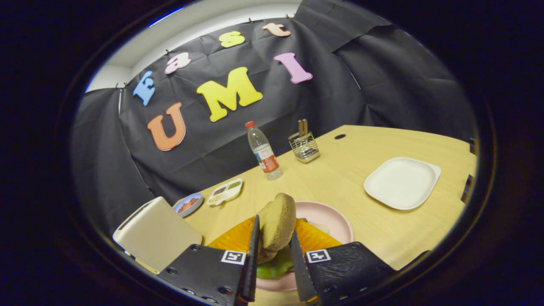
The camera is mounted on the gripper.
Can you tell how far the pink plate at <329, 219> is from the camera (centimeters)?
Approx. 17.9 cm
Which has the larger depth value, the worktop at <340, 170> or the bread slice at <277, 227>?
The worktop
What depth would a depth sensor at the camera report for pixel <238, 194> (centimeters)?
Approx. 46.1 cm
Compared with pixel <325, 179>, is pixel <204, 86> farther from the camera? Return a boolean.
True
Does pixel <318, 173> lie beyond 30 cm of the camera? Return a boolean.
True
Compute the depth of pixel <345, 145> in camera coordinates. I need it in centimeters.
Approx. 47.0 cm
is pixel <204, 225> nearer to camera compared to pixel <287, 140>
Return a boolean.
True
